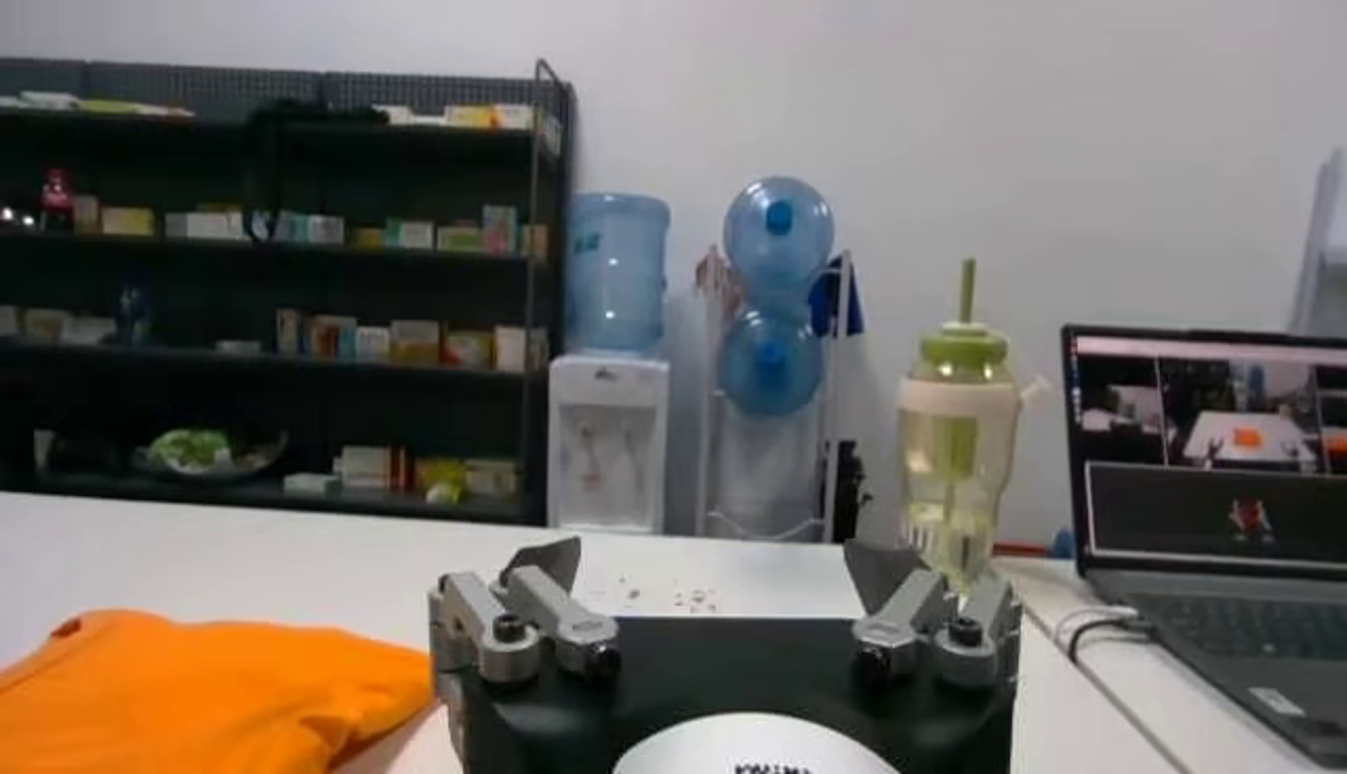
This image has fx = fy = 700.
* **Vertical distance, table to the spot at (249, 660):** 2 cm.
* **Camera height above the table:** 26 cm.
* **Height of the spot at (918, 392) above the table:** 18 cm.
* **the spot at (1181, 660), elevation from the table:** 0 cm.
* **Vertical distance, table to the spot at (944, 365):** 20 cm.
